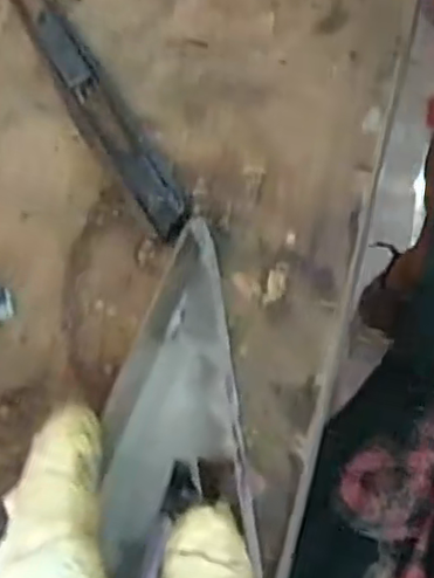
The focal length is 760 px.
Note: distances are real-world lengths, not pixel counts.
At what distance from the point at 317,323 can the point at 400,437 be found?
0.20 m

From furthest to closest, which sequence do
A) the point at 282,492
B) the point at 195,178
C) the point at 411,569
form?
the point at 411,569 > the point at 195,178 > the point at 282,492

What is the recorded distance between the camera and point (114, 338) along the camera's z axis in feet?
0.89

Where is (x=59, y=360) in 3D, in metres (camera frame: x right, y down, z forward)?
(-0.053, 0.025, 0.271)

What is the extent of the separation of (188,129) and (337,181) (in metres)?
0.06

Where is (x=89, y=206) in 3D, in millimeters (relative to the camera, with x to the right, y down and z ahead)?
(-46, -30, 285)

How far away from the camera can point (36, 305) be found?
27.9cm

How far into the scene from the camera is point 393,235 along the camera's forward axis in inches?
39.93

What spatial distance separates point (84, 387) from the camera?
0.874 feet

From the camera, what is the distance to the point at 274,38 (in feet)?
0.97

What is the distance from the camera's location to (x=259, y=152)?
0.28 m

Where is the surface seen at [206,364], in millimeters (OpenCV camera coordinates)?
(-3, 25, 259)

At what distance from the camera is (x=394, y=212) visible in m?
1.04

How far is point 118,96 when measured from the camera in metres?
0.29

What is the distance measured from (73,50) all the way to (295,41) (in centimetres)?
8.4

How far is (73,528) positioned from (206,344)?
86 millimetres

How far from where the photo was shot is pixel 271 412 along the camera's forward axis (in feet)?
0.83

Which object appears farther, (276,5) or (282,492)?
(276,5)

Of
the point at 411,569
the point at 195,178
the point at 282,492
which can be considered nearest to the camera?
the point at 282,492

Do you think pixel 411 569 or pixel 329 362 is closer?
pixel 329 362

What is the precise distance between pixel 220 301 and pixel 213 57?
0.10 meters

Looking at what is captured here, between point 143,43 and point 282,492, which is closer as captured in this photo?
point 282,492

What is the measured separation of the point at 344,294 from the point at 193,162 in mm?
75
